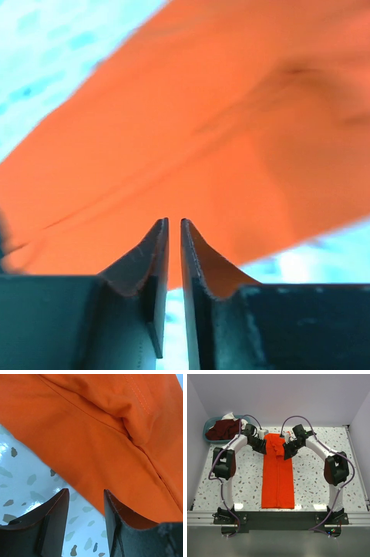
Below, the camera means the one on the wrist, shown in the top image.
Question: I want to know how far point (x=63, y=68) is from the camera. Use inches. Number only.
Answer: 11.3

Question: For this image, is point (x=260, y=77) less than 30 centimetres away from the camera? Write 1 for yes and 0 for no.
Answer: 1

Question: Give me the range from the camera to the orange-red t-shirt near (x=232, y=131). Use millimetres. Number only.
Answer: 230

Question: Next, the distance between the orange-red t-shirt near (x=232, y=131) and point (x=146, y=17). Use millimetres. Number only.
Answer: 114

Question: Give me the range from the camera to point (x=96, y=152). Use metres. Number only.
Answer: 0.291

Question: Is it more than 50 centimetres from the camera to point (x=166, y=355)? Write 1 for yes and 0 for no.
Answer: 0

